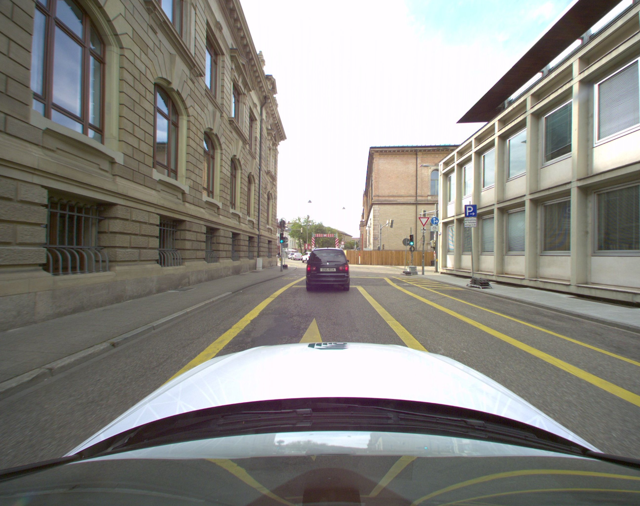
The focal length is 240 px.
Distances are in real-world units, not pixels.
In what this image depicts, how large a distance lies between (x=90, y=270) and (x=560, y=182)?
15.9m

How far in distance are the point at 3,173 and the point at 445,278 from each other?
676 inches

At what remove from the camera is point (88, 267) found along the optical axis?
586cm

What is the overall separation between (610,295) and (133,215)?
14747mm

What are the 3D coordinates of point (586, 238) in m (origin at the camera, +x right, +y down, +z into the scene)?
(9.28, -0.47, 8.47)

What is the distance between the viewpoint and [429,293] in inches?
368

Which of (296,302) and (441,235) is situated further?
(441,235)

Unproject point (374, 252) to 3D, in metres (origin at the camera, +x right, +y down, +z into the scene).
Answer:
(6.90, 0.16, 32.90)

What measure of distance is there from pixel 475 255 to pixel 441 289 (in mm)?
5668

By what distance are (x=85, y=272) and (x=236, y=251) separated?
1045cm

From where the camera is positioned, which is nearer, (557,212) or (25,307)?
(25,307)

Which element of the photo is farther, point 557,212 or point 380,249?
point 380,249

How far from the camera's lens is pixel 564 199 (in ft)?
30.3

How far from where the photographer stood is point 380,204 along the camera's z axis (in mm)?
37974

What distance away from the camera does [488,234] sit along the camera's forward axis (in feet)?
44.7

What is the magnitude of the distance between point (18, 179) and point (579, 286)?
1529cm

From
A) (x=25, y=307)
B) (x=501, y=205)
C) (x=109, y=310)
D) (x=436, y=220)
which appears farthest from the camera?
(x=436, y=220)

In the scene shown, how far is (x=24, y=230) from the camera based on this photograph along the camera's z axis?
14.8 feet

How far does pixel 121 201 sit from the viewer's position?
262 inches

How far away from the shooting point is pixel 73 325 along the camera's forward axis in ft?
15.1

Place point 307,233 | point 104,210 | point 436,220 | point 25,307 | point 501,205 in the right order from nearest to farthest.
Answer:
point 25,307, point 104,210, point 501,205, point 436,220, point 307,233

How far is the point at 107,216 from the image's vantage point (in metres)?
6.54

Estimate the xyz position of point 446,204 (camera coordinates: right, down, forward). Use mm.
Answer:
(9298, -3561, 18231)
